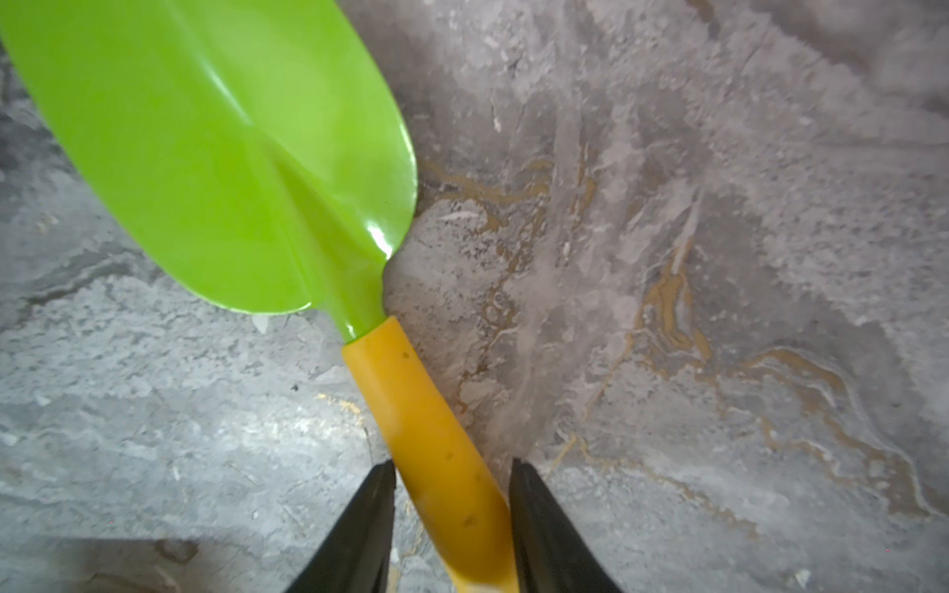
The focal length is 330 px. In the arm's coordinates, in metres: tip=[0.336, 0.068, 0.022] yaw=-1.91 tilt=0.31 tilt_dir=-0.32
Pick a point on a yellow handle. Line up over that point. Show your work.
Yellow handle: at (446, 476)
Spot straight below the gripper: (457, 481)
Offset right in the picture ≈ -0.004 m
Offset up in the picture ≈ 0.008 m
Picture right, in the arm's axes = (cos(yaw), sin(yaw)) = (cos(-1.91), sin(-1.91)) = (-0.333, -0.943)
Picture up, in the arm's axes = (-sin(yaw), cos(yaw)) = (0.943, -0.333)
Move = offset right · picture right + offset up · picture up = -0.004 · (-0.333, -0.943) + 0.008 · (0.943, -0.333) = (0.009, 0.001) m
Target = tip + move = (0.336, 0.068) + (0.009, 0.001) = (0.345, 0.069) m
Length of the move = √(0.009² + 0.001²) = 0.009 m
Lined up before moving (within 0.02 m)? 0.009 < 0.02, so yes
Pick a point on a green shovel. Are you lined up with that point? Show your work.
Green shovel: at (222, 116)
Spot straight below the gripper: (457, 481)
Offset right in the picture ≈ -0.061 m
Offset up in the picture ≈ 0.093 m
Picture right, in the arm's axes = (cos(yaw), sin(yaw)) = (cos(-1.91), sin(-1.91)) = (-0.333, -0.943)
Picture up, in the arm's axes = (-sin(yaw), cos(yaw)) = (0.943, -0.333)
Move = offset right · picture right + offset up · picture up = -0.061 · (-0.333, -0.943) + 0.093 · (0.943, -0.333) = (0.108, 0.027) m
Target = tip + move = (0.336, 0.068) + (0.108, 0.027) = (0.444, 0.095) m
Length of the move = √(0.108² + 0.027²) = 0.111 m
Lined up (within 0.02 m)? 0.111 ≥ 0.02, so no
